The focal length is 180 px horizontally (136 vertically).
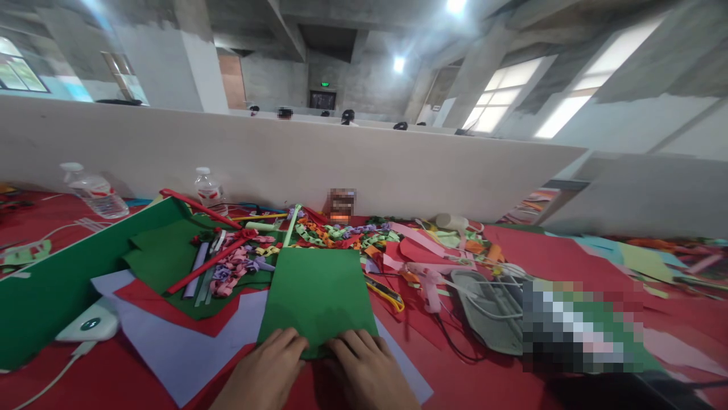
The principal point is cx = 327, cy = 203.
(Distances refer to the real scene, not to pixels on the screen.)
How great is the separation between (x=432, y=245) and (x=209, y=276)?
2.058 feet

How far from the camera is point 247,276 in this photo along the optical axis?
0.41 meters

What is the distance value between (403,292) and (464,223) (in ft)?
1.39

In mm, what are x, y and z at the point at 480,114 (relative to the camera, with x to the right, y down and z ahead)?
(3530, -2710, 4102)

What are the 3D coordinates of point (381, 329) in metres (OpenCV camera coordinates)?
(0.101, 0.313, 0.334)

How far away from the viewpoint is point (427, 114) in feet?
16.47

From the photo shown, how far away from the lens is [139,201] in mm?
665

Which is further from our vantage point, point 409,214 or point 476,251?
point 409,214

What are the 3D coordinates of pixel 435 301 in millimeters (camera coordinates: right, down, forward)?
(222, 268, 368)

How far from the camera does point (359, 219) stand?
0.68m

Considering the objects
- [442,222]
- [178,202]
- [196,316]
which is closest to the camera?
[196,316]

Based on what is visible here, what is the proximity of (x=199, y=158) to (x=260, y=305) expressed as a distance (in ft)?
2.24

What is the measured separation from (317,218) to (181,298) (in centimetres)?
39.6

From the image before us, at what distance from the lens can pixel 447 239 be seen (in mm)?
609

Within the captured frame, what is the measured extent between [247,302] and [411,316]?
1.101 ft

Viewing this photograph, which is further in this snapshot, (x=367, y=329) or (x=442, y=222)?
(x=442, y=222)

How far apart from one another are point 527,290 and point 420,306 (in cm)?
48.6

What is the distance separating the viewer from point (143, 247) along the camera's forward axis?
0.40m

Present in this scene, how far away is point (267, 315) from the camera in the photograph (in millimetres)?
340

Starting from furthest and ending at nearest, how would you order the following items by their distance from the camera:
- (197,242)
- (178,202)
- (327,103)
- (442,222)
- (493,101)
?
(327,103), (493,101), (442,222), (178,202), (197,242)

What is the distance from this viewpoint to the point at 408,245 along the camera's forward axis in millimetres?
542

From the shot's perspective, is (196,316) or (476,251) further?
(476,251)

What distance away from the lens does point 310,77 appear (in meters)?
4.69
